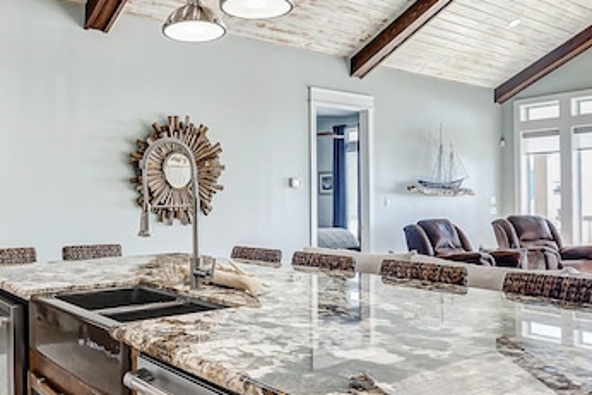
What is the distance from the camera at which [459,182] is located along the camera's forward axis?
841cm

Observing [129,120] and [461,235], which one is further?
[461,235]

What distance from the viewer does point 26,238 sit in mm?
4372

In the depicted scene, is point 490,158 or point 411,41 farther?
point 490,158

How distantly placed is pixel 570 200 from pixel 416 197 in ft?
7.58

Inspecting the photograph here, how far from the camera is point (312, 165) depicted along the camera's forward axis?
262 inches

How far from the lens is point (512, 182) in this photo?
9.32 meters

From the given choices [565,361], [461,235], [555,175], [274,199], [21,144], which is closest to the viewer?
[565,361]

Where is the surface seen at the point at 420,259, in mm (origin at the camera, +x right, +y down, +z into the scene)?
(804, 418, 3984)

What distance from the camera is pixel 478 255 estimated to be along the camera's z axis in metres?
5.67

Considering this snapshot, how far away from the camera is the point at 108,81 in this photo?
4907 millimetres

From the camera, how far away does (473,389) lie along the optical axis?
94 centimetres

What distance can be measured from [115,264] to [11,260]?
699 millimetres

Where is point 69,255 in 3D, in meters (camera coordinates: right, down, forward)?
(-1.42, 0.36, 3.41)

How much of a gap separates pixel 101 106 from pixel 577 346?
14.4 ft

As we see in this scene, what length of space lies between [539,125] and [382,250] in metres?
3.27

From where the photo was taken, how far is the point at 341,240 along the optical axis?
7.58 metres

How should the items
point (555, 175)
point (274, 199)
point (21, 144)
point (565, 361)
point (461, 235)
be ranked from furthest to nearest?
point (555, 175), point (461, 235), point (274, 199), point (21, 144), point (565, 361)

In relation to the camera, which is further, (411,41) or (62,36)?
(411,41)

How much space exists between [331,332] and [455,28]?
6527 millimetres

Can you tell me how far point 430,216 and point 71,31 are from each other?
5.44 meters

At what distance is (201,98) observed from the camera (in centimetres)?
561

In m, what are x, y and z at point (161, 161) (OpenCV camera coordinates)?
(-1.26, -0.34, 5.26)
